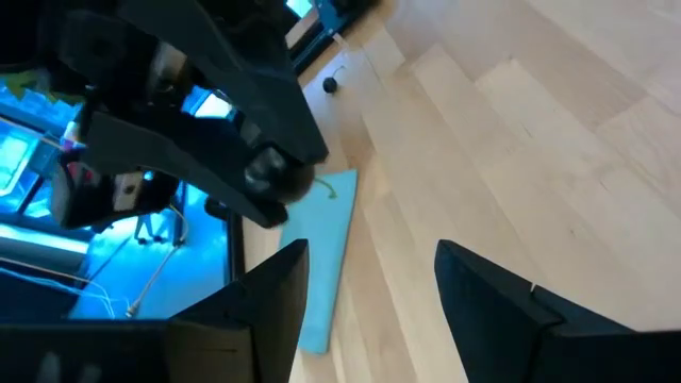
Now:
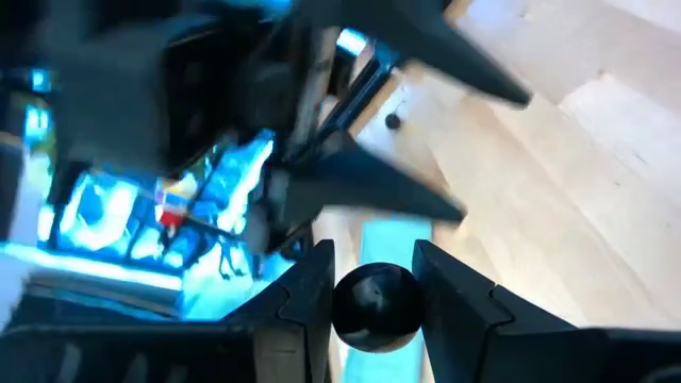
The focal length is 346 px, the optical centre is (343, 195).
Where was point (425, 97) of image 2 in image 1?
[362, 65]
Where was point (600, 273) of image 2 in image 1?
[489, 226]
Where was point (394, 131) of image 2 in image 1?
[330, 94]
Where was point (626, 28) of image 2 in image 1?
[533, 22]
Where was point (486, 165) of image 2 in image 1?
[410, 132]
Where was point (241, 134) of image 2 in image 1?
moved
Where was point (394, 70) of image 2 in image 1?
[336, 35]
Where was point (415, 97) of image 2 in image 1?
[353, 64]
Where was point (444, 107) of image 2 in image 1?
[378, 77]
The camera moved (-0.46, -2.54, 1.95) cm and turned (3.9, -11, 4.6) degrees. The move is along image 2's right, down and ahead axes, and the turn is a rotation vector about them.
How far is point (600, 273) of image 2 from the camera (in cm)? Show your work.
In image 1: (489, 226)
Lens distortion: small
With the camera's turn undone = (489, 226) rotated by (-3.9, 11, -4.6) degrees = (580, 239)
Shift in y = 239 - 273 = -34 px
Pixels from centre = 239 - 195 = 44 px
Depth = (focal length * move down - pixels from centre * move ahead) / shift = (346 * (-2.54) - 44 * 1.95) / (-34) = (-878.84 - 85.8) / (-34) = -964.64 / (-34) = 28.4 cm
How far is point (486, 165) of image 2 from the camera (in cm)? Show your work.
In image 1: (410, 132)
Lens distortion: small
With the camera's turn undone = (410, 132) rotated by (-3.9, 11, -4.6) degrees = (477, 145)
Shift in y = 145 - 165 = -20 px
Pixels from centre = 145 - 195 = -50 px
Depth = (focal length * move down - pixels from centre * move ahead) / shift = (346 * (-2.54) - (-50) * 1.95) / (-20) = (-878.84 - (-97.5)) / (-20) = -781.34 / (-20) = 39.1 cm
